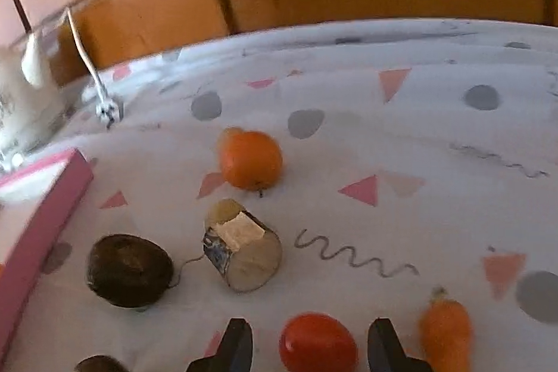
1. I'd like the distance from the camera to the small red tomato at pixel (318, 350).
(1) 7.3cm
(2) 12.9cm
2
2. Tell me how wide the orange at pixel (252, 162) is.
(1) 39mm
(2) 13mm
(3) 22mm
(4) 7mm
1
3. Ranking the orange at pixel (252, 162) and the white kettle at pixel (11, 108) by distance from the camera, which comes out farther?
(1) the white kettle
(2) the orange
1
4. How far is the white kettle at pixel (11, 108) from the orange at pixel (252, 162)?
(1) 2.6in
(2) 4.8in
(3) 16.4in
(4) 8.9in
3
